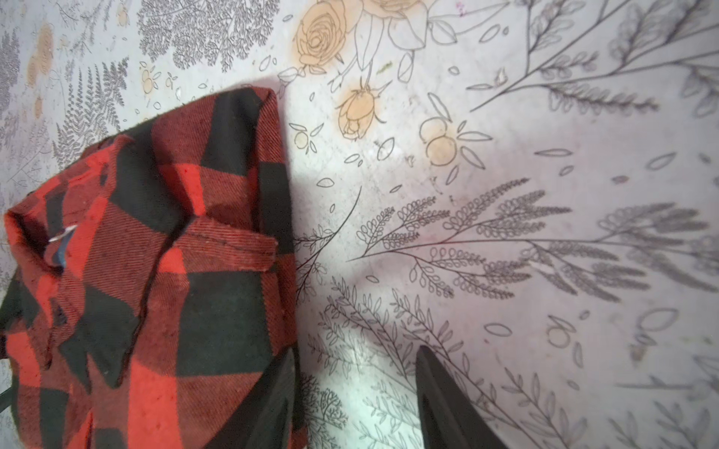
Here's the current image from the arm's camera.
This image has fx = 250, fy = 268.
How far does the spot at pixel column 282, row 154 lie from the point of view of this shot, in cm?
12

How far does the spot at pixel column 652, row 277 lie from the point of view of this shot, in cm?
7

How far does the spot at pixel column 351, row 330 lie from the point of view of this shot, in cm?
11

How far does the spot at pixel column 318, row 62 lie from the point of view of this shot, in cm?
11

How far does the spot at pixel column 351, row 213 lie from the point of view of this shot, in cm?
11

